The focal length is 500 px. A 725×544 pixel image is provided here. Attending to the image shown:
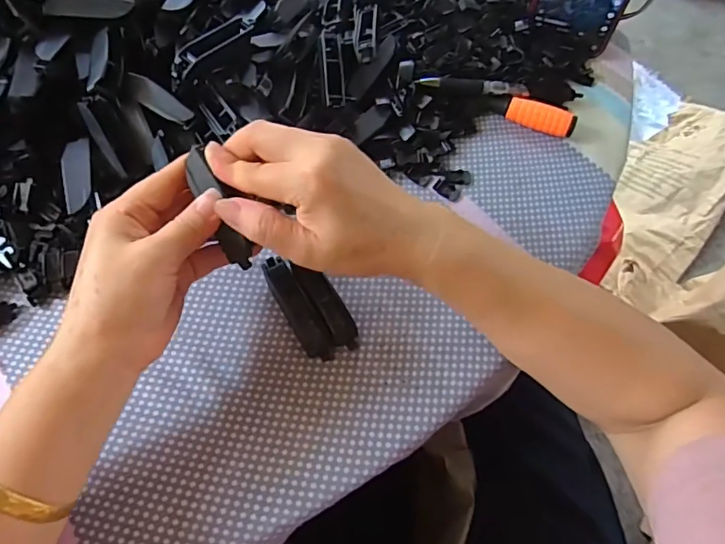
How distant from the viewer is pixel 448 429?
1.914ft

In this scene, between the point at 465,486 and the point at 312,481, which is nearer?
the point at 312,481

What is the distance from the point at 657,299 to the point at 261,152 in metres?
1.21

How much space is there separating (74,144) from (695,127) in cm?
161.4

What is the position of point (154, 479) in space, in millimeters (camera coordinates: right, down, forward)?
(-118, 116, 293)

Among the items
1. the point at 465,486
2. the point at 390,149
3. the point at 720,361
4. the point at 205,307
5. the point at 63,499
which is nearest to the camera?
the point at 63,499

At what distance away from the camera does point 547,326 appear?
0.29 meters

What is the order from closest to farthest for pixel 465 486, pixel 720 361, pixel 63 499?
pixel 63 499
pixel 465 486
pixel 720 361

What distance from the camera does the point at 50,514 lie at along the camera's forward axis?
245 mm

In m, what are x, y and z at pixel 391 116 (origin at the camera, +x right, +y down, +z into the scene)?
(0.023, -0.127, 0.395)

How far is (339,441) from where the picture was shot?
1.017 ft

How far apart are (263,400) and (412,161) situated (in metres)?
0.21

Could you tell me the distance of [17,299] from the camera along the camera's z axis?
32.9 centimetres

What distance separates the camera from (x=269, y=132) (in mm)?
265

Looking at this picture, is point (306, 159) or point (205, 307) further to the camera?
point (205, 307)

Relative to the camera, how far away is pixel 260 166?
0.26 meters

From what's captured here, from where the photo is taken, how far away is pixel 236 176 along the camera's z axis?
269 mm

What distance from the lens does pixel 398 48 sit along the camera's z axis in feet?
1.33

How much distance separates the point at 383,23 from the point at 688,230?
1.23 metres

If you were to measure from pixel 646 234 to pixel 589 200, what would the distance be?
1082mm

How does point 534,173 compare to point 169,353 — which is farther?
point 534,173

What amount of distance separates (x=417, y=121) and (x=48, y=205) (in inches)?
11.14

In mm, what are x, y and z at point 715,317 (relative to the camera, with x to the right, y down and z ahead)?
(724, 87, 1074)
